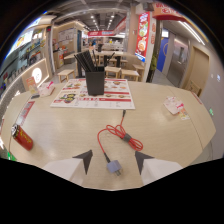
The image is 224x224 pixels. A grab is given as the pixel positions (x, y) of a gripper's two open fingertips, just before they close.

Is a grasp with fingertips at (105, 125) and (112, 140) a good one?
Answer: Yes

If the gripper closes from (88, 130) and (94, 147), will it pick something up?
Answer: No

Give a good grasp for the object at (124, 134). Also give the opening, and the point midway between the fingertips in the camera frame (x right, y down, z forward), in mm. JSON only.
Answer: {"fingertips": [[108, 123], [116, 141]], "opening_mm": 75, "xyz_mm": [1, 67, 291]}

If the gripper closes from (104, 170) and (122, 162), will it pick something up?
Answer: Yes

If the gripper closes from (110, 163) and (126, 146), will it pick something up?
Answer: No

